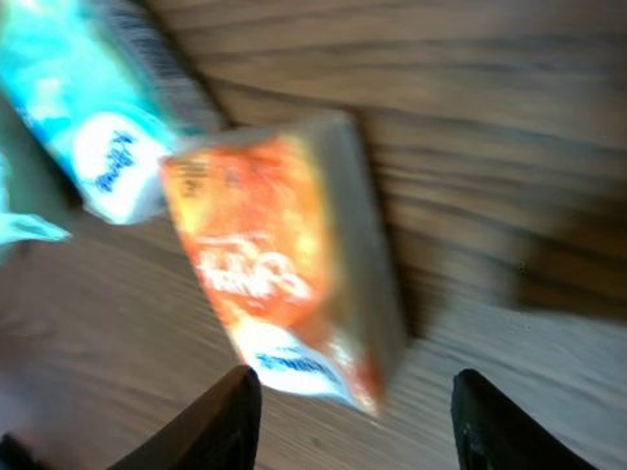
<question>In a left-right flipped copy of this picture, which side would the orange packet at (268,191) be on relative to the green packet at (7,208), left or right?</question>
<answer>left</answer>
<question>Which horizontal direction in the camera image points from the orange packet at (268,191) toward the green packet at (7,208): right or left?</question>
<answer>left</answer>
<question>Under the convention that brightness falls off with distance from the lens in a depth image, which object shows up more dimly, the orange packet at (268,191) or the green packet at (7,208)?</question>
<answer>the green packet</answer>
